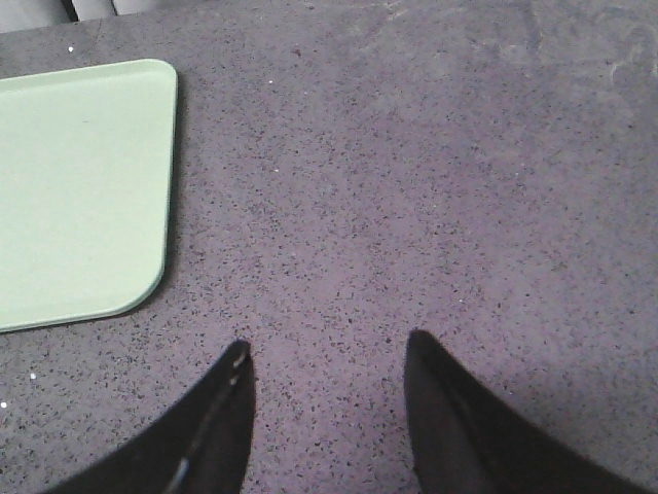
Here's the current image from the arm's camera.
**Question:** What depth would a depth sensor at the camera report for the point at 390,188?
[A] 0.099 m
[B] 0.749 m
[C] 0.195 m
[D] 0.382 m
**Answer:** D

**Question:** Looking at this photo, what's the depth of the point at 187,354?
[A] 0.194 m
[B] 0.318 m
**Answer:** B

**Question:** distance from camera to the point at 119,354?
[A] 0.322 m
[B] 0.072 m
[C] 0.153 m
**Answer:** A

